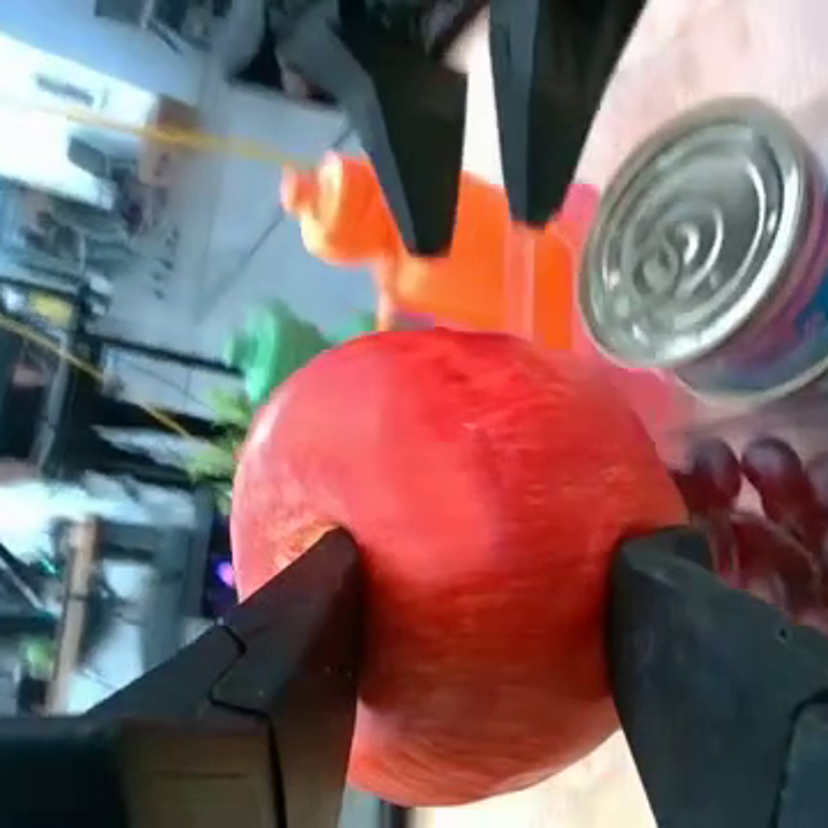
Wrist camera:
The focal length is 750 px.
How far left or right should I steer the arm to line up with the red apple @ [445, 553]? Don't use digits.

Five millimetres left

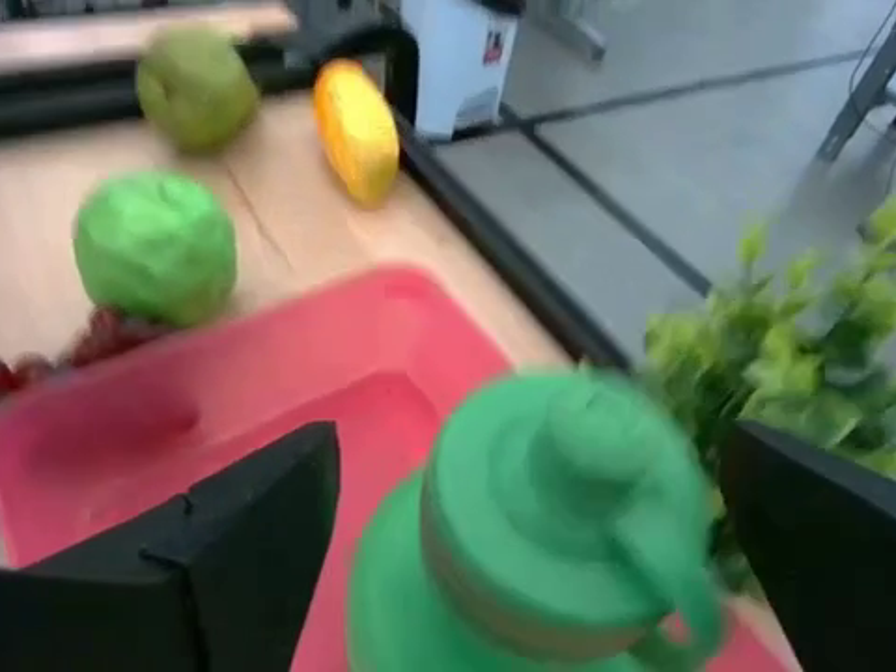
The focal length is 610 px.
How far left or right should I steer the arm to line up with the pink tray @ [243, 404]? Don't use digits.

One hundred sixteen millimetres left

